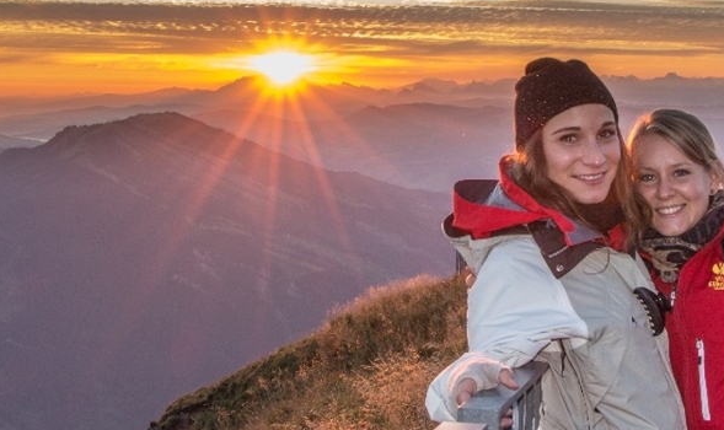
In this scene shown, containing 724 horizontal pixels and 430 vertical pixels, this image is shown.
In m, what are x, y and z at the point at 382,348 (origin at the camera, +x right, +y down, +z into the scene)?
(0.38, 2.33, 18.88)

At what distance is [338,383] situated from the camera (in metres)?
17.5

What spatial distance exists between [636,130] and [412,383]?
25.6 ft

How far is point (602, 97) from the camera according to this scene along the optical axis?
298cm

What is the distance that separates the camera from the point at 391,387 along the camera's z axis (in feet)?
36.0

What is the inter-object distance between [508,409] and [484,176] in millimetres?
702

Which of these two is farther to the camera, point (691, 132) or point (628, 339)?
point (691, 132)

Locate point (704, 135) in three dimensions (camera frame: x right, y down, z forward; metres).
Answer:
(0.99, -0.23, 2.99)

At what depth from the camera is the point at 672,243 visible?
2763 mm

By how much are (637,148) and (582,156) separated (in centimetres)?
25

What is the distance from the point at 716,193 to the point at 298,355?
21157 millimetres

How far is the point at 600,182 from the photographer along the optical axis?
281cm

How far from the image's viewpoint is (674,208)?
2.86 meters

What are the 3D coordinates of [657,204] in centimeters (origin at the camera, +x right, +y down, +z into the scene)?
(81, -3, 288)

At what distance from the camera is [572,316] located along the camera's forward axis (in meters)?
2.40

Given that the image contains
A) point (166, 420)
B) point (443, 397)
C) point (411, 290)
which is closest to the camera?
point (443, 397)

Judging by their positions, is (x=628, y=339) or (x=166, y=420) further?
(x=166, y=420)

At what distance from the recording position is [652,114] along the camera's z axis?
122 inches

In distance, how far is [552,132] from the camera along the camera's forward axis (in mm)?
2906

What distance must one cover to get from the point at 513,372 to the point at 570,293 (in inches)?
9.4

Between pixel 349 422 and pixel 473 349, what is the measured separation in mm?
8945

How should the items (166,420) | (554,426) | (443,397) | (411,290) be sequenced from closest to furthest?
(443,397) → (554,426) → (411,290) → (166,420)
